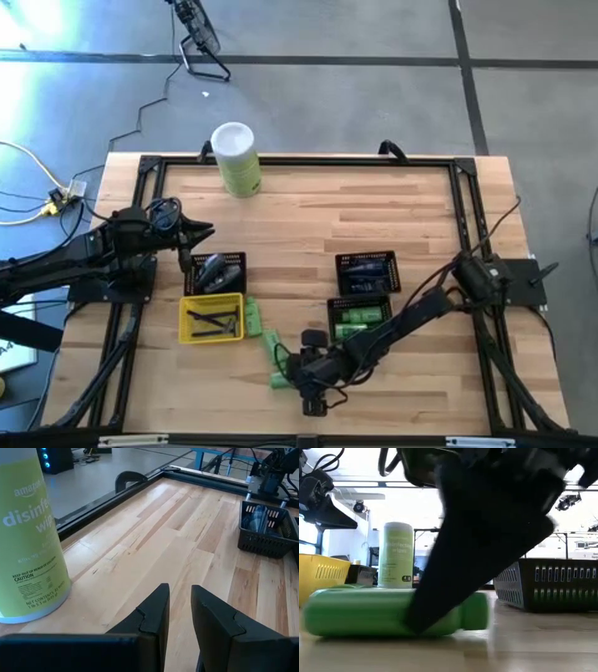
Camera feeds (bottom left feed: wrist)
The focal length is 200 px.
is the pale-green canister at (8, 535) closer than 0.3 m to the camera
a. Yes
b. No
a

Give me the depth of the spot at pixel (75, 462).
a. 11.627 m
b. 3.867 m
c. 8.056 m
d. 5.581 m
b

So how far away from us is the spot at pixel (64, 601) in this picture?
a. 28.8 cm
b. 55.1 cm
a

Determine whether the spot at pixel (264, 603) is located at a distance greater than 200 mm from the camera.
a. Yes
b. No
a

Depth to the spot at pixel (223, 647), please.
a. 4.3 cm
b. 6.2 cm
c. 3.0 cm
b

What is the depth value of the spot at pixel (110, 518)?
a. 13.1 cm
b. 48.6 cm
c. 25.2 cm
b

